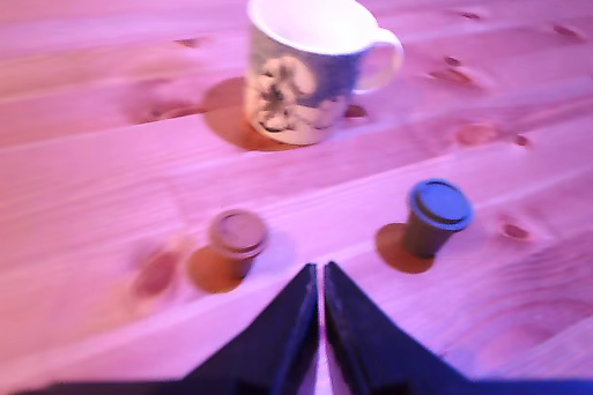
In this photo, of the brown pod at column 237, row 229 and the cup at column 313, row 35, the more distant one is the cup.
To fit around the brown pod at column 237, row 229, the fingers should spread 29 mm.
